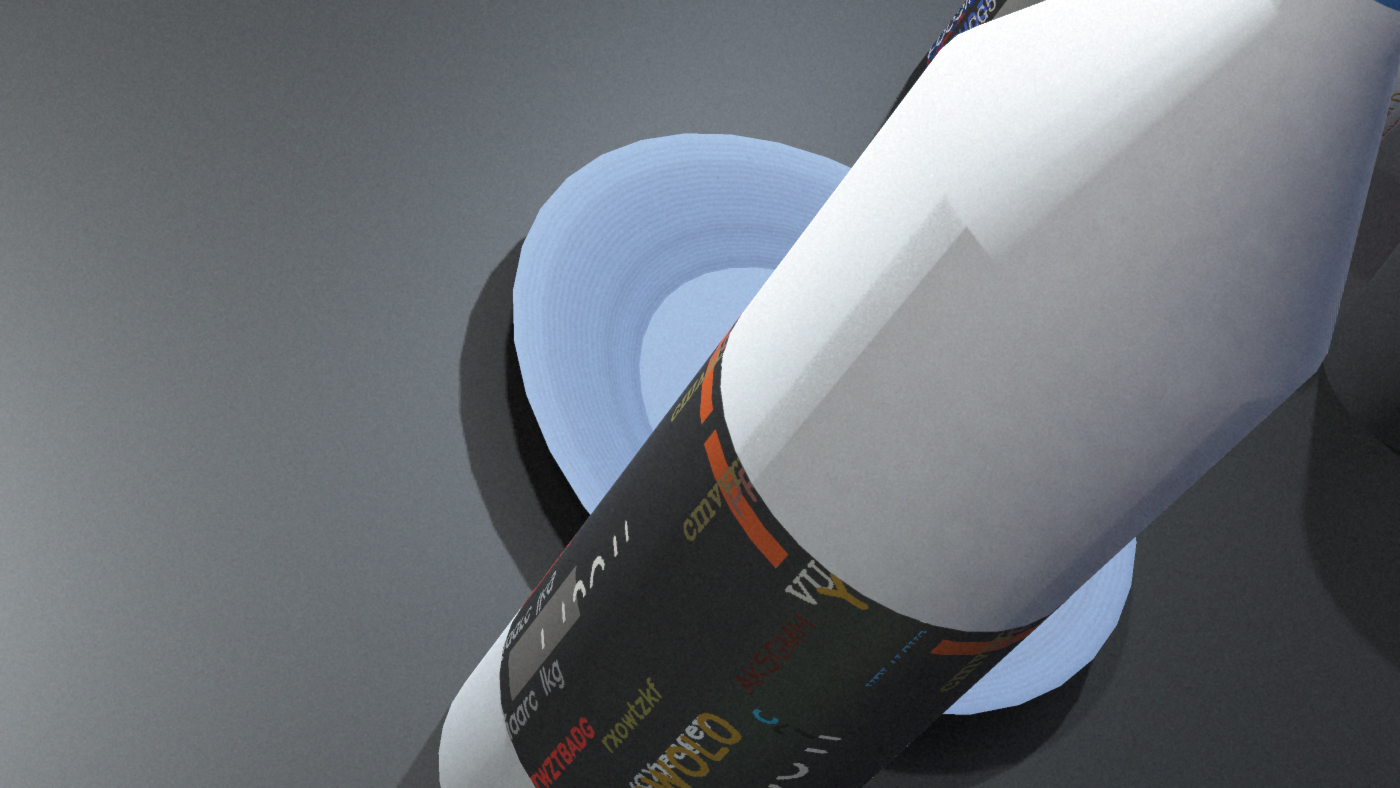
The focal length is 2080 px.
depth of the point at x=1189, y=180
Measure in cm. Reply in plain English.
Approximately 33.4 cm.
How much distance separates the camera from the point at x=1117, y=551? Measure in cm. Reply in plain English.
39.8 cm.
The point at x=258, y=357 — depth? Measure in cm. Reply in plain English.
The camera is 56.5 cm from the point at x=258, y=357.
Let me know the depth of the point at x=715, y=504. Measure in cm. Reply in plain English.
Approximately 40.9 cm.
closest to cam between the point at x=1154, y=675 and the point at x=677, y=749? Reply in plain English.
Going with the point at x=677, y=749.
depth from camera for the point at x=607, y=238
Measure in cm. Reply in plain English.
Close to 63.9 cm.
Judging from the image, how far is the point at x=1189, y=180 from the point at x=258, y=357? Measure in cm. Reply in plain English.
approx 30.6 cm
